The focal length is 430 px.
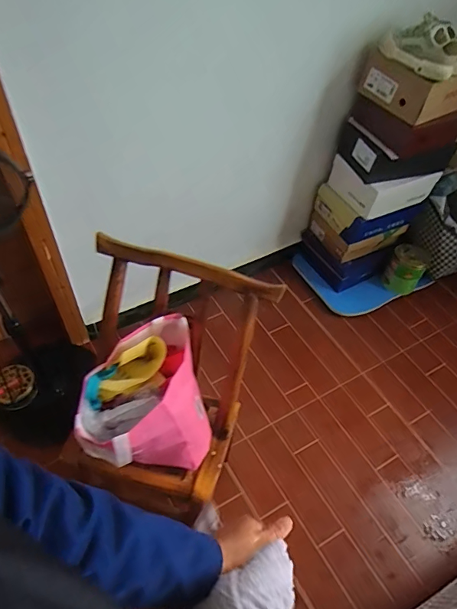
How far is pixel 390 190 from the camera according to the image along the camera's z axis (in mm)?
1431

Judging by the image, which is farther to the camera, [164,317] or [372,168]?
[372,168]

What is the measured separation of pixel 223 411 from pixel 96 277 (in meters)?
0.68

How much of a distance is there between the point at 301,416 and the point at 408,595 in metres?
0.57

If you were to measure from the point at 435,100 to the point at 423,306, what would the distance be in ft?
2.65

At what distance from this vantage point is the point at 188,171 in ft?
3.75

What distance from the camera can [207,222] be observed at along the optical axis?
1395mm

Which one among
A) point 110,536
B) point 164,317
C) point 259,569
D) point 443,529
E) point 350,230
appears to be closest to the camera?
point 110,536

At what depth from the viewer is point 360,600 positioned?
3.725 feet

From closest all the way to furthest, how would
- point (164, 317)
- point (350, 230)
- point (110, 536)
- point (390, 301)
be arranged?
point (110, 536) < point (164, 317) < point (350, 230) < point (390, 301)

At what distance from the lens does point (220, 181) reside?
1.24m

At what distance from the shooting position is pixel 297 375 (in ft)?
5.03

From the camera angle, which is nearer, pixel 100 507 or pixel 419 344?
pixel 100 507

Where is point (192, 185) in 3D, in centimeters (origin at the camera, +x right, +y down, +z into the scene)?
(-10.0, -32.6, 121.6)

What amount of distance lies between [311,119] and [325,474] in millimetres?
1064

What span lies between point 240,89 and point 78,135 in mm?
381

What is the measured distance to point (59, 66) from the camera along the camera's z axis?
723 mm

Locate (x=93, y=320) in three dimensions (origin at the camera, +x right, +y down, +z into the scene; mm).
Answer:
(-476, 57, 1522)

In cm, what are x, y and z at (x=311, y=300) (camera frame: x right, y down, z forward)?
(33.3, -1.5, 174.5)

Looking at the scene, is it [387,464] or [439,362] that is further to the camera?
[439,362]

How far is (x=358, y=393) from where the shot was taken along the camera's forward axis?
150.2 centimetres

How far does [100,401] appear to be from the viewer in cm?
87.7

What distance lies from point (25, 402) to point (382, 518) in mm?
1156
